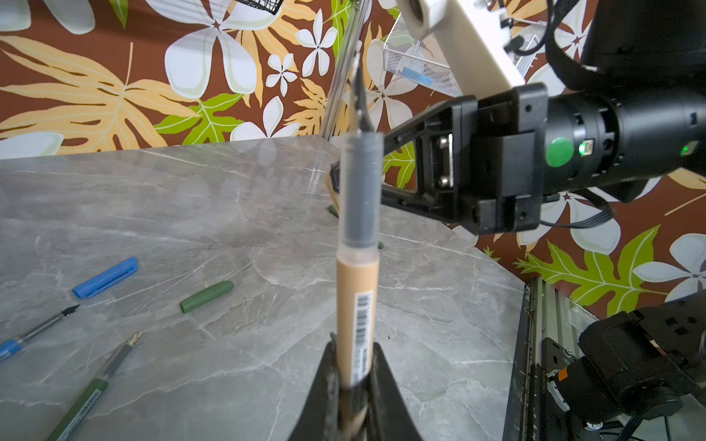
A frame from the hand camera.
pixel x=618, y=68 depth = 0.129 m.
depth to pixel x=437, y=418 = 0.290 m.
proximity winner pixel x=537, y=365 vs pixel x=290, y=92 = Pixel x=537, y=365.
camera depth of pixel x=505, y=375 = 0.367 m.
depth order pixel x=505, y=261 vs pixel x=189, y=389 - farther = Pixel x=505, y=261.
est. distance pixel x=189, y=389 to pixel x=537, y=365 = 0.487 m.
